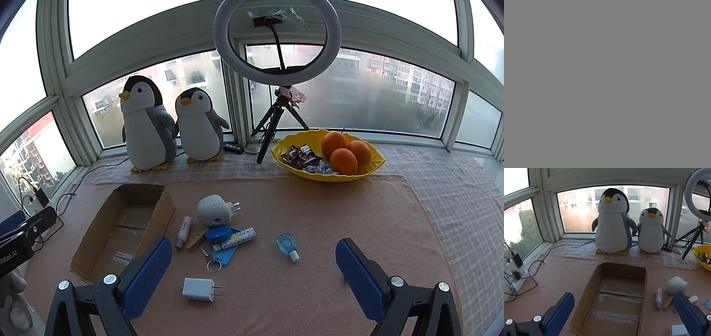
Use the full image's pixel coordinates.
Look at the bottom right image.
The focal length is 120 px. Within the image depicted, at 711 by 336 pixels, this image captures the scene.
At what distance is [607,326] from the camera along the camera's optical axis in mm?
286

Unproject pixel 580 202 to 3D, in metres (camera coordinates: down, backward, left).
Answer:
(-0.283, -0.634, 0.163)

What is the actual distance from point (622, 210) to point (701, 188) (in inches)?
14.82

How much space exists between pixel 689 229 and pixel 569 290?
65.7 centimetres

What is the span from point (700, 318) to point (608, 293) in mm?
346

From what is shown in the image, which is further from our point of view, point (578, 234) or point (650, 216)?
point (578, 234)

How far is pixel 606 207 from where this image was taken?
1.564 ft

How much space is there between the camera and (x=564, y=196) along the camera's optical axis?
2.061 ft

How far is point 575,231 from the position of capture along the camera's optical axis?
760 millimetres

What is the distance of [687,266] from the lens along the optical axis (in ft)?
1.469

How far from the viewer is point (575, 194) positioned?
1.999ft

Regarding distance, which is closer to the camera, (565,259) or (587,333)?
(587,333)

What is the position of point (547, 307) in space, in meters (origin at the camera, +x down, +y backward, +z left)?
(0.192, -0.354, 0.225)

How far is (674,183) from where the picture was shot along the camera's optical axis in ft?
1.282

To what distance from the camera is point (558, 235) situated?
2.456ft

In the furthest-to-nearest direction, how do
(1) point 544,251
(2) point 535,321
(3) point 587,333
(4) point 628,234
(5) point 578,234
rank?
(5) point 578,234 → (1) point 544,251 → (4) point 628,234 → (3) point 587,333 → (2) point 535,321

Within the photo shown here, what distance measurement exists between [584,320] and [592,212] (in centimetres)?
54.5
